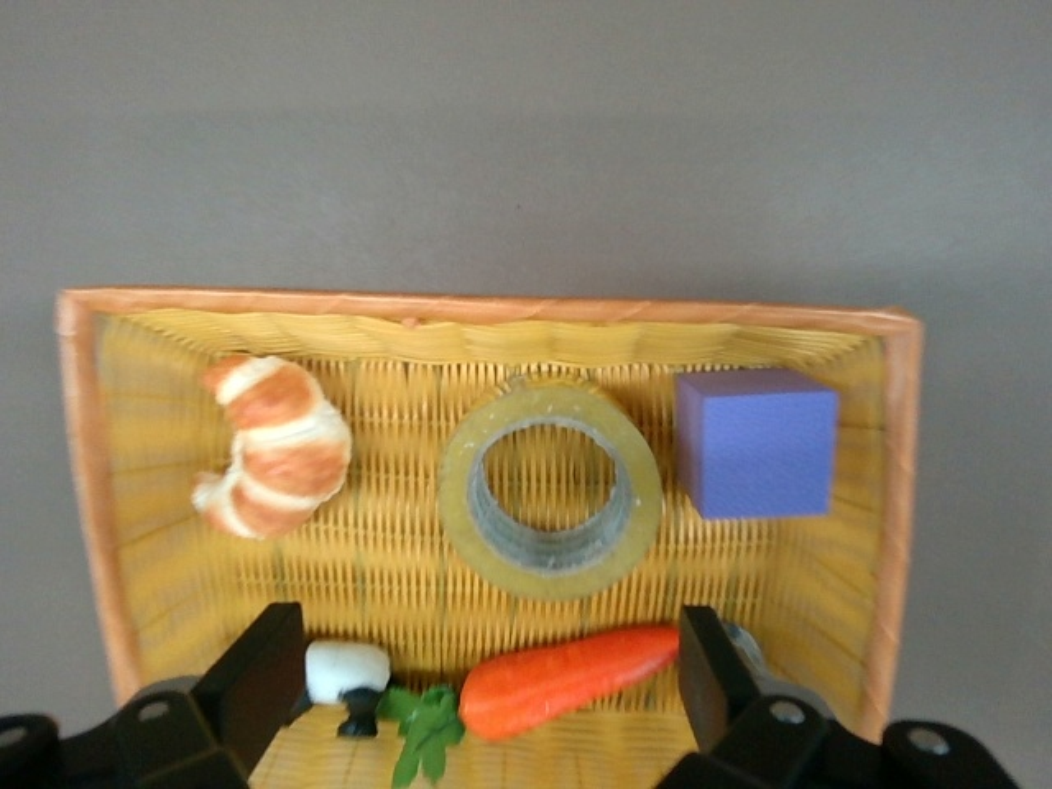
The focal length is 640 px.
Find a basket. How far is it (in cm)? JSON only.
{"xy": [373, 571], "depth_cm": 37.8}
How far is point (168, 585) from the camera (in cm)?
34.5
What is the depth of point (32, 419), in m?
0.367
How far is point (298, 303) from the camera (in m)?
0.289
